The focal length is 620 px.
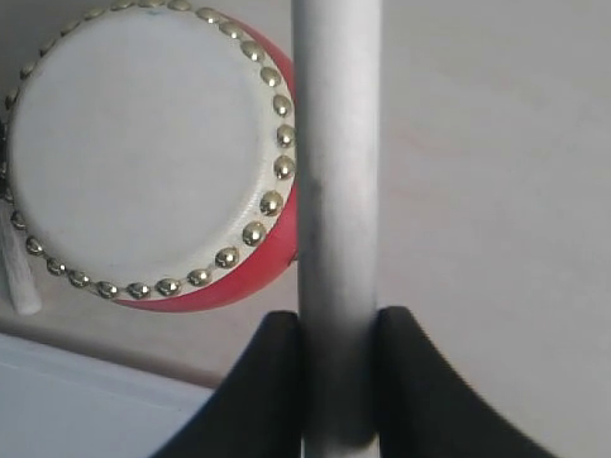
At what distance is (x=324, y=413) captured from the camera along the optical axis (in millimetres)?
109

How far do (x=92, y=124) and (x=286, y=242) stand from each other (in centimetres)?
8.9

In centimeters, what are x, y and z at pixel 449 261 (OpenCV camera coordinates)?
(7.5, 1.7, 32.3)

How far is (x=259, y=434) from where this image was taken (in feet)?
0.259

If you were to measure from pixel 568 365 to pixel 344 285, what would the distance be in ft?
0.819

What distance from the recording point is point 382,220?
1.083 feet

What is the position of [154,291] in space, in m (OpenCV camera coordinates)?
(-0.057, 0.024, 0.244)

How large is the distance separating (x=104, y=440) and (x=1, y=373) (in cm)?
6.9

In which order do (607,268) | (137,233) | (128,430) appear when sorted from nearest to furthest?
(137,233), (607,268), (128,430)

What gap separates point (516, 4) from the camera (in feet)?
1.061

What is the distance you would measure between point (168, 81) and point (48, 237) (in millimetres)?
76

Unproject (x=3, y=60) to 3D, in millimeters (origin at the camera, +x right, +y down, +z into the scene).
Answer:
(-177, -100, 370)

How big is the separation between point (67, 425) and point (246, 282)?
0.158 m

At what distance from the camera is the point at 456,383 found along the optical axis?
3.52 inches

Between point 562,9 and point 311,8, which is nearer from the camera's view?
point 311,8

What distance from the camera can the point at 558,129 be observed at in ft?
1.042

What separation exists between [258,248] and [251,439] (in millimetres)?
168

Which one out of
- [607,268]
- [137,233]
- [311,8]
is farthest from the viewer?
[607,268]

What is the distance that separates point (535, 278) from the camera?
0.316 metres

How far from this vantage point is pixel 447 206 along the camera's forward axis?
32.5 centimetres

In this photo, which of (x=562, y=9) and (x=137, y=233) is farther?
(x=562, y=9)

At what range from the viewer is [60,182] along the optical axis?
0.803 ft

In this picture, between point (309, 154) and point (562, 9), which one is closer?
point (309, 154)
